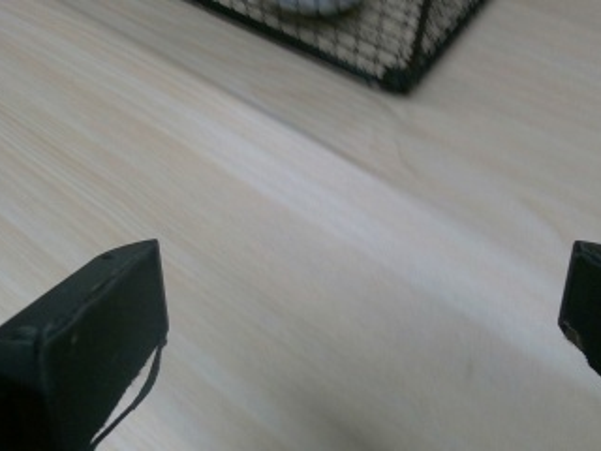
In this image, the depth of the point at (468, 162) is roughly 201 millimetres.
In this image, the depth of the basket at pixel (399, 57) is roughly 236 millimetres.
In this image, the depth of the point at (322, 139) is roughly 214 millimetres.
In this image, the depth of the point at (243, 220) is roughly 192 millimetres.
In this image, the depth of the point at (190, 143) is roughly 218 millimetres.
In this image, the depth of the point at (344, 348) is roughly 160 millimetres.
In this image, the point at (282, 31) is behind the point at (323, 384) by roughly 97 millimetres.
